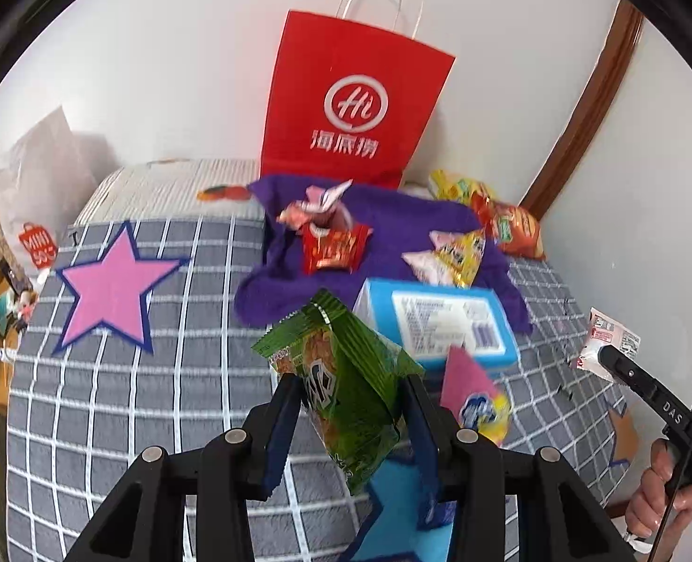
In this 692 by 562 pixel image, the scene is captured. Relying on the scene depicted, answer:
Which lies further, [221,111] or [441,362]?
[221,111]

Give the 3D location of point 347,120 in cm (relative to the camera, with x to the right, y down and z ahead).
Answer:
(0.1, -22.0, 35.2)

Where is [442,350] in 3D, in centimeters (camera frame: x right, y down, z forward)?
(8.0, 5.7, 22.5)

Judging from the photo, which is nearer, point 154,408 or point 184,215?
point 154,408

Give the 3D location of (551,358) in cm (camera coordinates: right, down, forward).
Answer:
(30.2, 10.6, 33.3)

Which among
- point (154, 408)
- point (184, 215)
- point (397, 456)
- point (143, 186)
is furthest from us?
point (143, 186)

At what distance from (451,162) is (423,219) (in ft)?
0.776

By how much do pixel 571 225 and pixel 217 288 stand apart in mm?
800

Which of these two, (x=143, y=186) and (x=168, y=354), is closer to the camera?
(x=168, y=354)

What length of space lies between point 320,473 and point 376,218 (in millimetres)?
341

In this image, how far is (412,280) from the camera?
13.89 inches

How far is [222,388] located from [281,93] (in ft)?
1.121

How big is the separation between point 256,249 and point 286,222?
0.155 feet

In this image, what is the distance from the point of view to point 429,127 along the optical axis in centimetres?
49.8

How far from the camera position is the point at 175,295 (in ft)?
0.833

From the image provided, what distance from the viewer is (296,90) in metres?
0.307

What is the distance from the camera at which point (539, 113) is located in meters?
0.482

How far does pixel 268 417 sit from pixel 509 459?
7.7 cm

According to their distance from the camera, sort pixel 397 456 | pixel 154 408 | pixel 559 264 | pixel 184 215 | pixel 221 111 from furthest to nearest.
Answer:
pixel 559 264, pixel 221 111, pixel 184 215, pixel 397 456, pixel 154 408

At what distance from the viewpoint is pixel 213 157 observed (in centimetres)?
44.8

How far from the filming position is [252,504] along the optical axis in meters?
0.153

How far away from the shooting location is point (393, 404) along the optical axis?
104 mm

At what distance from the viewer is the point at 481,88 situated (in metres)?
0.435
